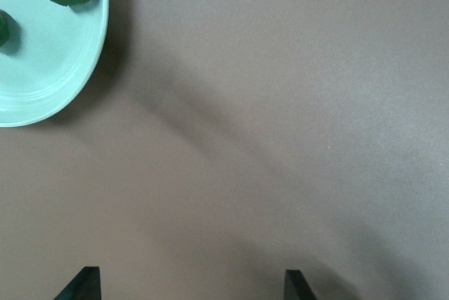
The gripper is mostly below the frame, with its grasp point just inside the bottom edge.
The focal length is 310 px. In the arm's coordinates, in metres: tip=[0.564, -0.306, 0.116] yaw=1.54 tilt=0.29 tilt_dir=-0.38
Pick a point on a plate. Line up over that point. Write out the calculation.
Plate: at (17, 84)
Where the gripper would land: (214, 189)
Error right in the image ≈ -0.159 m
Error up in the image ≈ 0.094 m
Image right, in the arm's axes = (cos(yaw), sin(yaw)) = (cos(1.54), sin(1.54)) = (0.031, 1.000)
Image up, in the arm's axes = (-sin(yaw), cos(yaw)) = (-1.000, 0.031)
Move = error right · image right + error up · image up = -0.159 · (0.031, 1.000) + 0.094 · (-1.000, 0.031) = (-0.099, -0.156) m
Goal = tip + move = (0.564, -0.306) + (-0.099, -0.156) = (0.465, -0.462) m
Distance to move = √((-0.099)² + (-0.156)²) = 0.185 m
Already lined up (within 0.02 m)? 0.185 ≥ 0.02, so no
